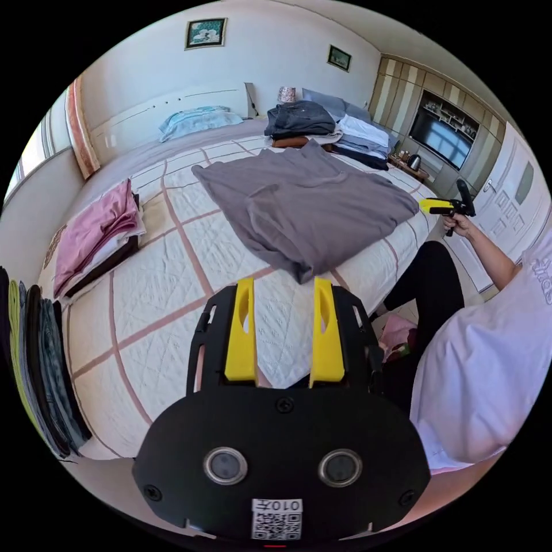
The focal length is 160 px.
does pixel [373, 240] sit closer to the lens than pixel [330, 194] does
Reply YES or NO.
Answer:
YES
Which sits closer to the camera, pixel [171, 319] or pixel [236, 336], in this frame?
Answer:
Pixel [236, 336] is nearer the lens.
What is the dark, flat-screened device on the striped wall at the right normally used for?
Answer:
It is a television, normally used for watching shows and films.
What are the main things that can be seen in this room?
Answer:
There is a bed, stacks of folded clothes, a spread-out garment, a pillow, framed pictures, a curtain, a television, a door, and a person holding a gripper.
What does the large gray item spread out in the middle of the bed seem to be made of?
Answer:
Soft fabric
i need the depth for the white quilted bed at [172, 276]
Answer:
248 millimetres from the camera.
